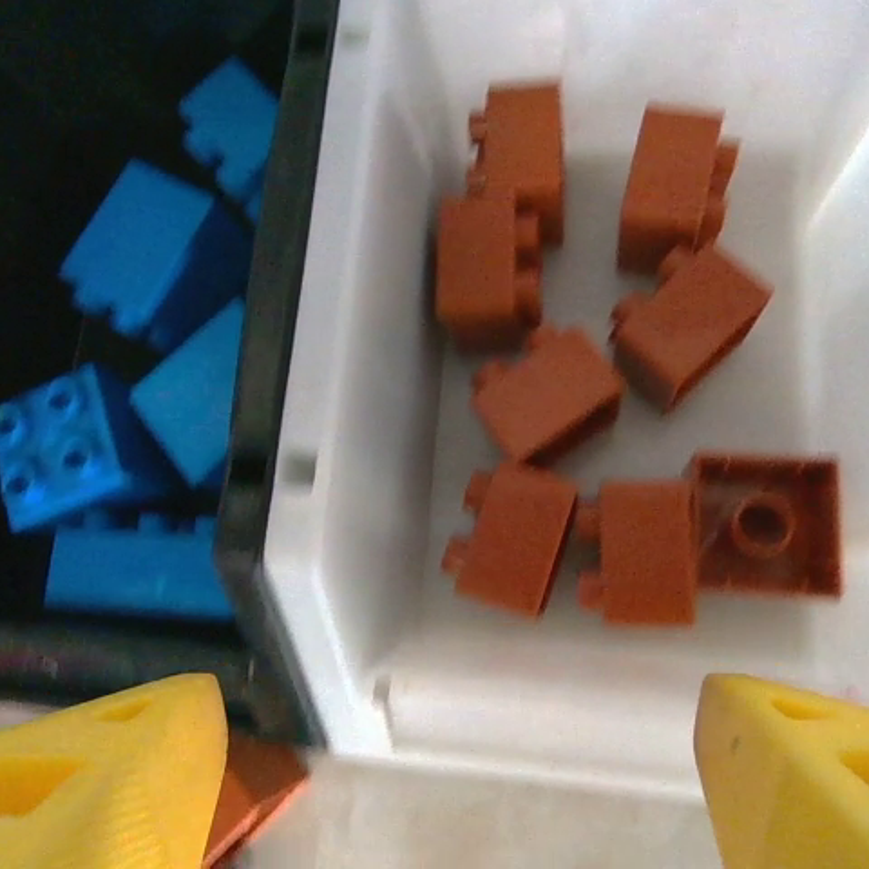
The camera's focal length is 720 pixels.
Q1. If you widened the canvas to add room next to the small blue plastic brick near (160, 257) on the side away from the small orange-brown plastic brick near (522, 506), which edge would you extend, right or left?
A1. left

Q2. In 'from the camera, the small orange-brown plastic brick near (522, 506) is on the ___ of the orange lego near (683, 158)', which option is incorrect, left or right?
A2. right

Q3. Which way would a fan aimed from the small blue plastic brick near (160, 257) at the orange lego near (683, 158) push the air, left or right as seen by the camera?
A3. right

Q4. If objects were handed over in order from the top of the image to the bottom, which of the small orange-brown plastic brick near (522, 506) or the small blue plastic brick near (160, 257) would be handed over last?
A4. the small orange-brown plastic brick

